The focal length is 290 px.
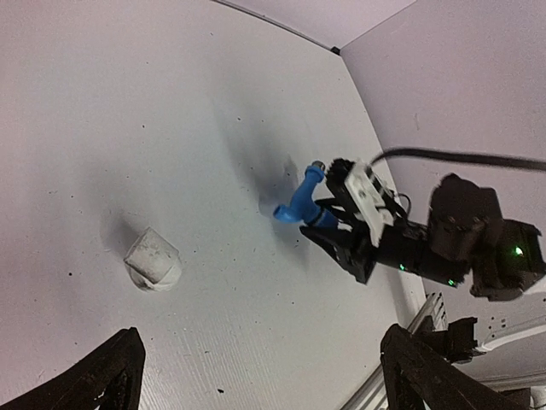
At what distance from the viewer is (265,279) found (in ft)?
1.08

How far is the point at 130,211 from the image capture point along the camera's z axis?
24.9 cm

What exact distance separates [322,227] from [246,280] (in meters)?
0.11

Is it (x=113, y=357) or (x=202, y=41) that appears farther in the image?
(x=202, y=41)

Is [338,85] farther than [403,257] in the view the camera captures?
Yes

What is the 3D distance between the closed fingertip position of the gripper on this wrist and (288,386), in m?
0.27

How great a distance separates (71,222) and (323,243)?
265 mm

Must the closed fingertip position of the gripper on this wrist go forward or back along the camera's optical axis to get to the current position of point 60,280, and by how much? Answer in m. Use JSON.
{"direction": "forward", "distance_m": 0.094}

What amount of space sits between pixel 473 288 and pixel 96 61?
48.0 cm

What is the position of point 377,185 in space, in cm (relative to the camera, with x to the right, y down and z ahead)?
(11.2, -1.4, 27.6)

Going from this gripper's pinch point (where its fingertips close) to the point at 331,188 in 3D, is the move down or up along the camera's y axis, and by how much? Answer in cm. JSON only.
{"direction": "up", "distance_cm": 6.3}

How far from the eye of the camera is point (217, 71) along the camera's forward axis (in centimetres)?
38.6

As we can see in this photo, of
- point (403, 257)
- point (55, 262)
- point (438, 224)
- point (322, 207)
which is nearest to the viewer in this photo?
point (55, 262)

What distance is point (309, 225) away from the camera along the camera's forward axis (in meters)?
0.35

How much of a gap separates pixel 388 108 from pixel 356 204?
56.4cm

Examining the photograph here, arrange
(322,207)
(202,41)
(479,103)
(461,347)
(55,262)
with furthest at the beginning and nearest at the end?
(479,103), (461,347), (202,41), (322,207), (55,262)

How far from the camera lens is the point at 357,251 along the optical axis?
0.966 feet

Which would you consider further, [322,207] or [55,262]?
[322,207]

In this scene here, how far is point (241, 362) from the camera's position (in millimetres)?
272

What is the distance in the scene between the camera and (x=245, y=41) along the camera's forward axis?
45.5 cm

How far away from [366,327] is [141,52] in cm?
52.5

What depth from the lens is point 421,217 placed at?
0.67m

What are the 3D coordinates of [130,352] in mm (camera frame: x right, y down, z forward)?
(-48, 54, 86)

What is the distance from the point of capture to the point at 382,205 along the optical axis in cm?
28.3

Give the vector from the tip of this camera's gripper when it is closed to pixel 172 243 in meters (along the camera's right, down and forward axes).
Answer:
(-0.090, -0.010, 0.175)

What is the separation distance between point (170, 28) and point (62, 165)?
0.26 m

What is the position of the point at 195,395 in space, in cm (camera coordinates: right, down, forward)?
(-6.6, 18.6, 22.8)
